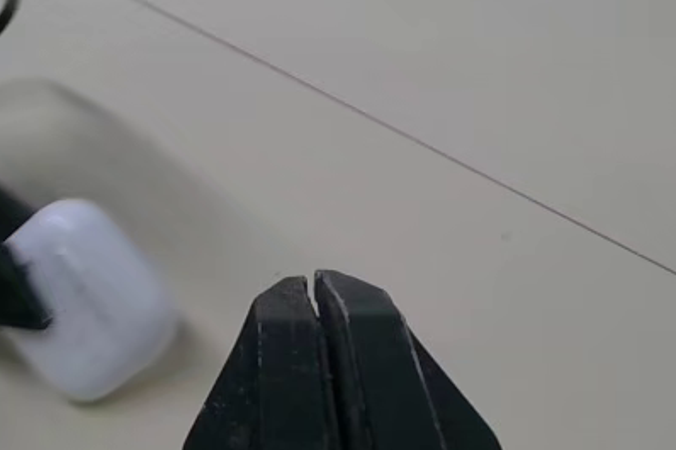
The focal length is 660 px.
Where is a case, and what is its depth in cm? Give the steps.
Pixel: (90, 301)
Endpoints: (20, 226), (137, 375)
Size in the image = √((137 − 20)² + (375 − 226)²) = 189 px
Physical size ≈ 5.4 cm
Depth = focal length × physical size ÷ size in the image = 660 × 5.4 ÷ 189 = 18.9 cm
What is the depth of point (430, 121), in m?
0.287
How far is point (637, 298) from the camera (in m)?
0.218
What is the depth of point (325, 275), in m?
0.086
